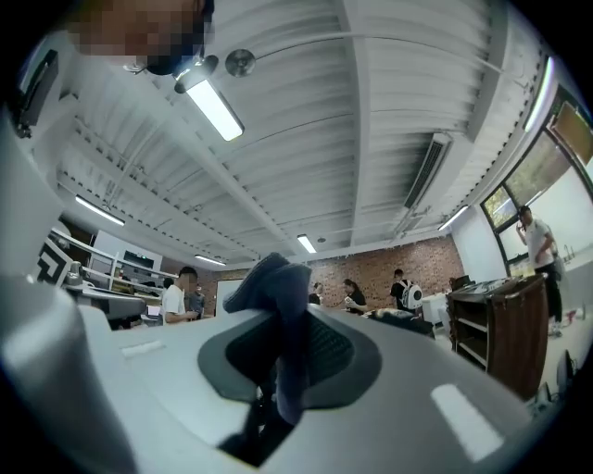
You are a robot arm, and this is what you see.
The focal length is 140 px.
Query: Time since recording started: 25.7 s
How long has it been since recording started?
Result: 25.7 seconds
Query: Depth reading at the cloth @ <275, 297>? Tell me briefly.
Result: 4 inches from the camera.
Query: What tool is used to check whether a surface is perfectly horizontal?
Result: A spirit level
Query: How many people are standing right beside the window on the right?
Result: There is one person beside the window.
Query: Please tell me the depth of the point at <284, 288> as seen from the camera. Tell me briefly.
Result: Close to 4 inches.
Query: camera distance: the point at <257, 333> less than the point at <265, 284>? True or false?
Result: true
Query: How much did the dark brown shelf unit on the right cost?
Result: Can't tell from the photo
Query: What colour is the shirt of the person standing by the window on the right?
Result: White
